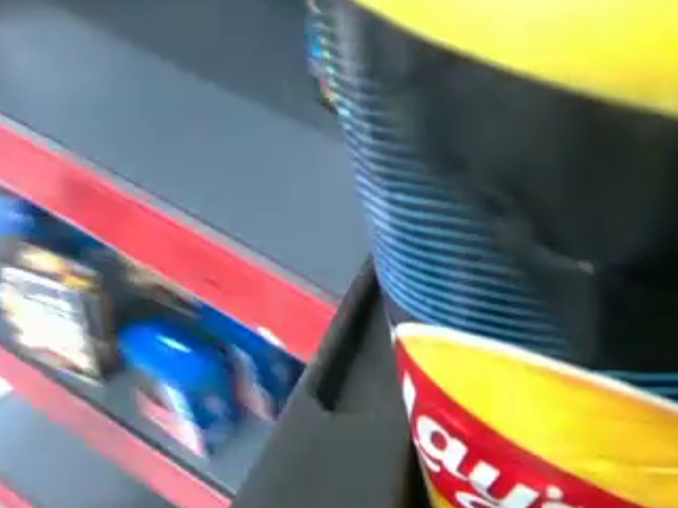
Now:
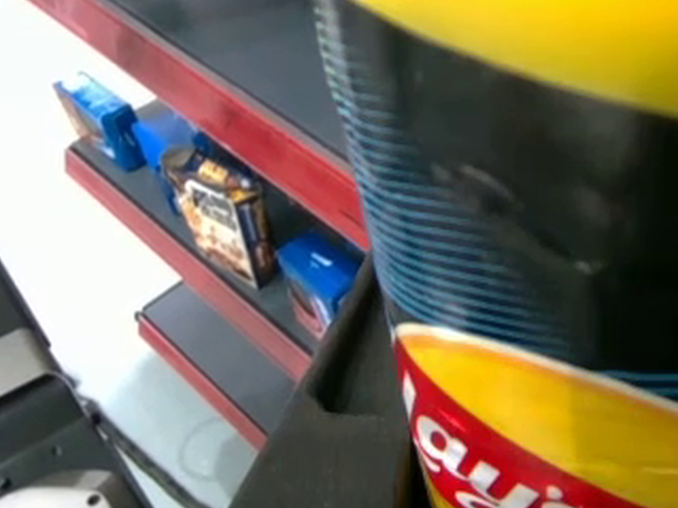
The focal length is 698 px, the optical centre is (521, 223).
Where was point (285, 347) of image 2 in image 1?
[133, 448]
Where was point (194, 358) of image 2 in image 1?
[15, 481]
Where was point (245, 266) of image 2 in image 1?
[82, 361]
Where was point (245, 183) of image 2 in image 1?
[83, 270]
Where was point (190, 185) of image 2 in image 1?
[14, 276]
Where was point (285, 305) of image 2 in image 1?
[131, 401]
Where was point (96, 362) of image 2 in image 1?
out of view
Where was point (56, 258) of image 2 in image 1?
out of view
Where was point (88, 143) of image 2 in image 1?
out of view
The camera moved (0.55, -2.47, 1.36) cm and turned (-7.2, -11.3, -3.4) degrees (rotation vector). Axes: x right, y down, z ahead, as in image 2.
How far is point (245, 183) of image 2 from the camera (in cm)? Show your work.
Match in image 1: (83, 270)
Lens distortion: small
With the camera's turn undone = (83, 270) rotated by (7.2, 11.3, 3.4) degrees = (256, 162)
Disparity in y = 162 - 183 = -21 px
Pixels from centre = 162 - 223 = -61 px
Depth = (focal length * move down - pixels from centre * move ahead) / disparity = (698 * (-2.47) - (-61) * 1.36) / (-21) = (-1724.06 - (-82.96)) / (-21) = -1641.1 / (-21) = 78.1 cm
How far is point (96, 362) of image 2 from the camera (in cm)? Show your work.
Match in image 1: out of view, so can't triangulate
Depth ≈ 138.1 cm
